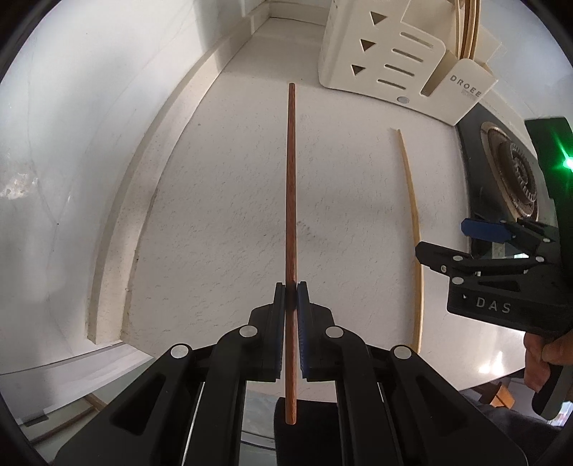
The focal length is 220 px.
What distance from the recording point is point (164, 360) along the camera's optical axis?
61 mm

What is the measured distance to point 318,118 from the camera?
7.60 inches

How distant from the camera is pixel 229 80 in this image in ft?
0.65

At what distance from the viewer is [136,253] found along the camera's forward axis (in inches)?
6.12

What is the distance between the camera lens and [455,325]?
163 mm

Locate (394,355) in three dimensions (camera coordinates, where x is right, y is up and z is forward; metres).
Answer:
(0.036, -0.040, 0.062)

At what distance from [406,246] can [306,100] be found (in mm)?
174

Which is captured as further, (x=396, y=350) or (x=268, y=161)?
(x=268, y=161)

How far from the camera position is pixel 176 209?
0.17 meters

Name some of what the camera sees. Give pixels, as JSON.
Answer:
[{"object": "dark brown chopstick", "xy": [292, 186]}]

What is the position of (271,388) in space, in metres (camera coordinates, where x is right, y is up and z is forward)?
(-0.014, -0.118, 0.144)

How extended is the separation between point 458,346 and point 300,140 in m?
0.26

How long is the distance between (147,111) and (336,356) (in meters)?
0.21

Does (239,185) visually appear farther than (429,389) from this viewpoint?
Yes

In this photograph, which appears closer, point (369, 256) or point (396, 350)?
point (396, 350)

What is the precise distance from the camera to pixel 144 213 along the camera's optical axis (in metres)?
0.16

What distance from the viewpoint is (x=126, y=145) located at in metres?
0.12

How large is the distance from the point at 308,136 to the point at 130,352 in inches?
10.09
